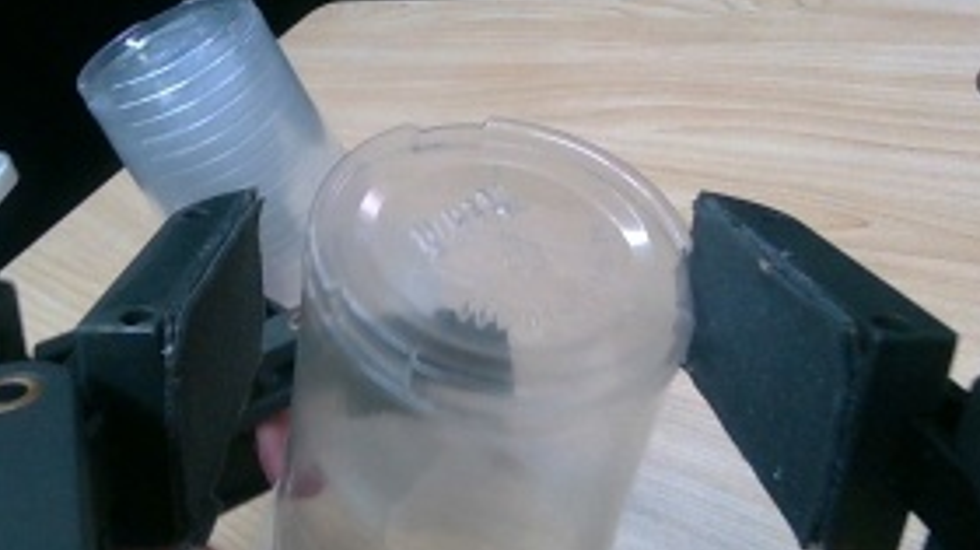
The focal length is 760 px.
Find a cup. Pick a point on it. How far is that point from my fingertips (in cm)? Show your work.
Where the fingertips would meet: pixel (457, 257), depth ~ 11.2 cm
Cup: pixel (190, 85), depth ~ 18.4 cm
Forward = object depth - fingertip depth = 18.4 - 11.2 = 7.2 cm
Right of the fingertips ~ -5.9 cm
Down from the fingertips ~ -3.7 cm
Total distance = sqrt(forward**2 + right**2 + down**2) = sqrt(7.2**2 + (-5.9)**2 + (-3.7)**2) = 10.0 cm
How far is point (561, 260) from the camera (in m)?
0.102
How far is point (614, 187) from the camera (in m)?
0.104
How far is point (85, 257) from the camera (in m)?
0.519
